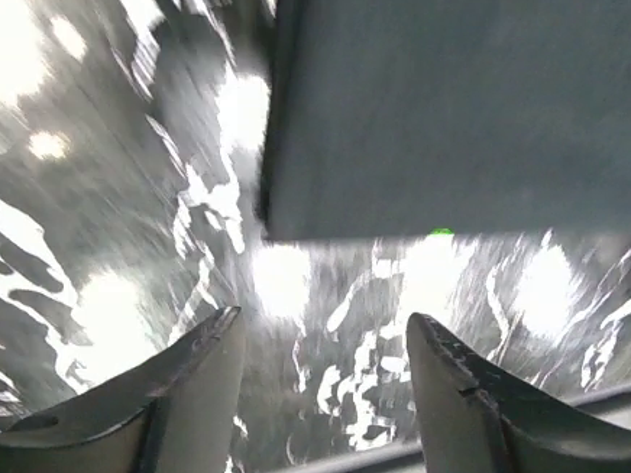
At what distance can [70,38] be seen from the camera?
154 millimetres

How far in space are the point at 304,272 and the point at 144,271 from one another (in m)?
0.063

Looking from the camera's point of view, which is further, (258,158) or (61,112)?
(258,158)

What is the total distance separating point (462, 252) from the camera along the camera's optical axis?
0.249 metres

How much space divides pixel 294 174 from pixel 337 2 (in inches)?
2.30

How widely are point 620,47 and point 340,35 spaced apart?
0.308 feet

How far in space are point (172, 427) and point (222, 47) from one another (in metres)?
0.118

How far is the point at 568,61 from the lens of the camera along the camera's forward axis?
0.182 m

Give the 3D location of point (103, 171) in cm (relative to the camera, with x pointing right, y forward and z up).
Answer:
(-6.7, 18.1, 2.1)

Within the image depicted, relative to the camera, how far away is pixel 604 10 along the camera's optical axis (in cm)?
17.3

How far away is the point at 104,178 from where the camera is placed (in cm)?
18.3

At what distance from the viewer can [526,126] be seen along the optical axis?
19.6cm

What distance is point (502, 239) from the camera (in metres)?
0.250

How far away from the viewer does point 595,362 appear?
0.347 meters

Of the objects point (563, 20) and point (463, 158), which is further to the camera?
point (463, 158)

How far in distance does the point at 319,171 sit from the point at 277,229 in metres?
0.029

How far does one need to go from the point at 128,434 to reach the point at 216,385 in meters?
0.044

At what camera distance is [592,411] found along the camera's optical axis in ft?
1.289

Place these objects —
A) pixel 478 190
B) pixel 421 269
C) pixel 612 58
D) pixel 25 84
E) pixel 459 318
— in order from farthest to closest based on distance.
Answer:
pixel 459 318 > pixel 421 269 > pixel 478 190 > pixel 612 58 > pixel 25 84

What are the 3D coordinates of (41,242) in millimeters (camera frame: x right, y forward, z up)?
(-92, 192, -2)

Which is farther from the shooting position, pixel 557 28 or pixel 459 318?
pixel 459 318

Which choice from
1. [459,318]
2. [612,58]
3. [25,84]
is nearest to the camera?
[25,84]

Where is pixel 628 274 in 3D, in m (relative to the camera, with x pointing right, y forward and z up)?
(0.167, 0.294, -0.020)
